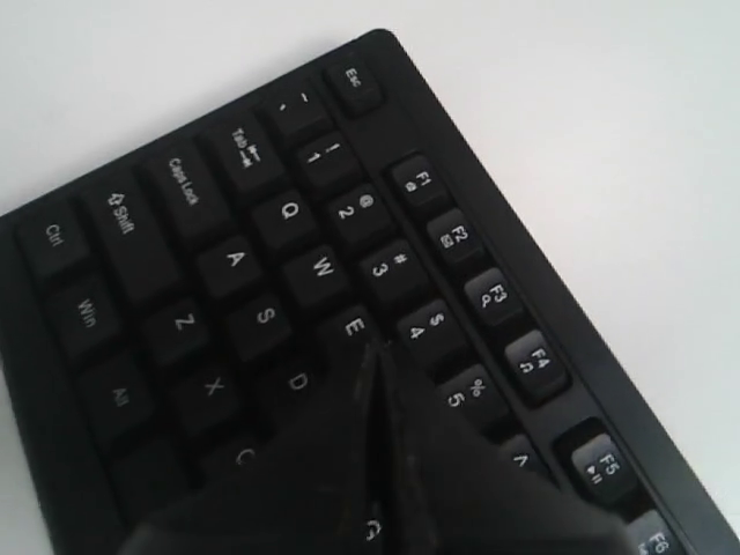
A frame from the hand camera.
How close are the fingertips to the keyboard at (x=183, y=286), distance-wise? Use millimetres. Just the number. 66
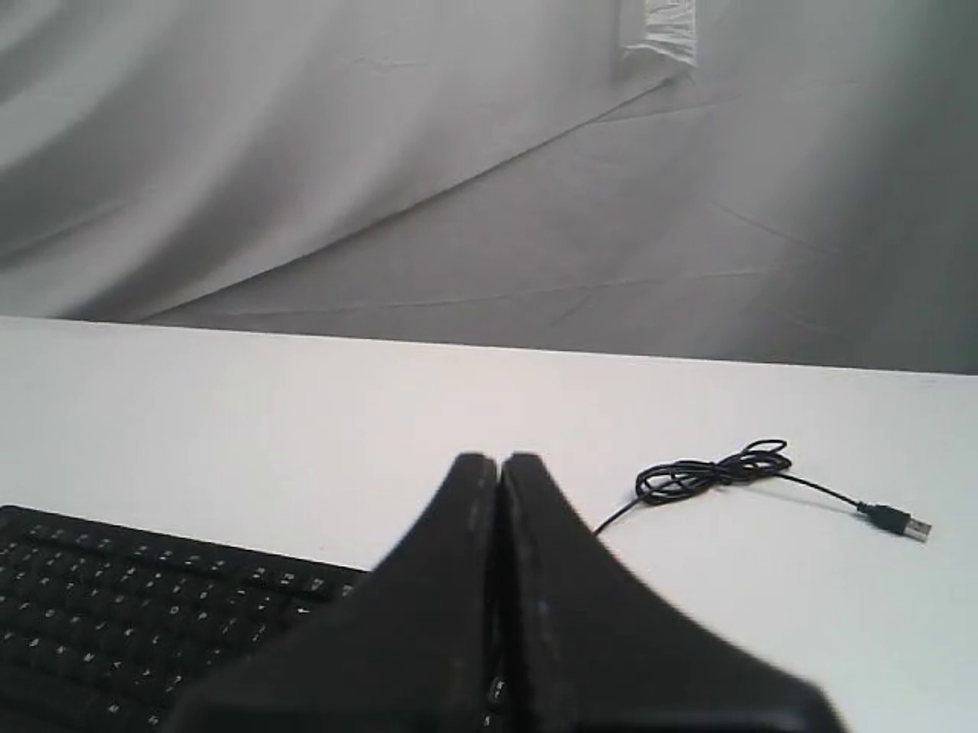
How close are the fingertips to the keyboard at (x=119, y=614), distance-wise? Use millimetres. Just the number. 380
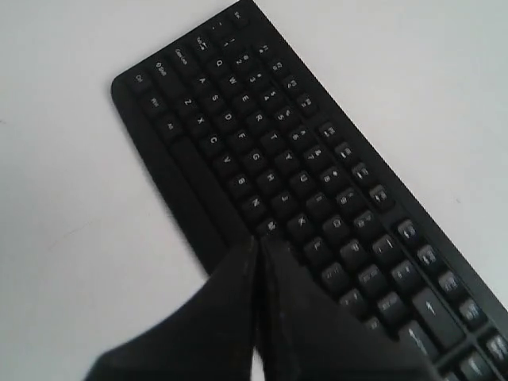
How close are the fingertips to the keyboard at (x=248, y=147), distance-wise? Use millimetres. Just the number. 176
